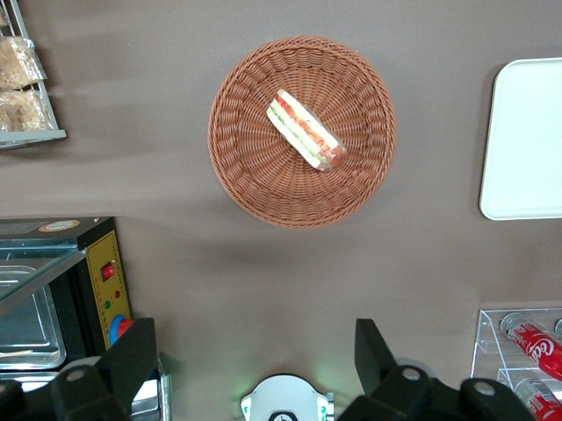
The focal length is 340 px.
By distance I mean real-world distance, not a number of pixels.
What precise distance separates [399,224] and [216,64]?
42.3cm

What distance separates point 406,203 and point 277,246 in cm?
24.9

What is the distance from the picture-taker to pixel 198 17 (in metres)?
0.537

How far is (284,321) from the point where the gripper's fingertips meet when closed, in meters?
0.551

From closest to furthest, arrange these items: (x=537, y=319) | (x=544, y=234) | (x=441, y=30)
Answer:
1. (x=441, y=30)
2. (x=544, y=234)
3. (x=537, y=319)

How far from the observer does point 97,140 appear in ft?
1.951

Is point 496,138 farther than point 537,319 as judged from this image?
No

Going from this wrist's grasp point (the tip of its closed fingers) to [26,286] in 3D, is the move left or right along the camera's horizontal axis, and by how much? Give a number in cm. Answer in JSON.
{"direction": "left", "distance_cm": 30.7}

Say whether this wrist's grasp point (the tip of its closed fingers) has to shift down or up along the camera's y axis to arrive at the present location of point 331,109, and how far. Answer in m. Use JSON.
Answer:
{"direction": "up", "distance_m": 0.225}

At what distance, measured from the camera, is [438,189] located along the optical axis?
0.605 metres

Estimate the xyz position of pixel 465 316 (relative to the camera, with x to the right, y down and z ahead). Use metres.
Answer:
(0.365, 0.202, 0.677)

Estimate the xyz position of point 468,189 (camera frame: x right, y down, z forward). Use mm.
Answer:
(330, -46, 604)

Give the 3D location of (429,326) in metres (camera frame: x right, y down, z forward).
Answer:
(0.296, 0.226, 0.685)

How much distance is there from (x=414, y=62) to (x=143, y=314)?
2.253 ft

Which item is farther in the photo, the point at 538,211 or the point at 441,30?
the point at 538,211

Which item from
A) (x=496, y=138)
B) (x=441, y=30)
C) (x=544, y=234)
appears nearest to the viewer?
(x=441, y=30)

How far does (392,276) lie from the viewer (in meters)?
0.656

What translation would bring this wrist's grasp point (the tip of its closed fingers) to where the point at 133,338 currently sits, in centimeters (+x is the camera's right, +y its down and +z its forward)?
(-4.5, -0.6, -3.5)

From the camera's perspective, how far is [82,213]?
633 millimetres

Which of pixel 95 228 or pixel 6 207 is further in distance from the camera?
pixel 6 207

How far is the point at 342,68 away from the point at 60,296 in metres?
0.567

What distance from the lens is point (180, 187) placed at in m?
0.615

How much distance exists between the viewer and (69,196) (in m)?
0.625

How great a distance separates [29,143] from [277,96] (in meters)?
0.443

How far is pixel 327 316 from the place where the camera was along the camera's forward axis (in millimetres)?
684

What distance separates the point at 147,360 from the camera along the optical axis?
141 mm

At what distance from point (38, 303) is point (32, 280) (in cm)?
16.6
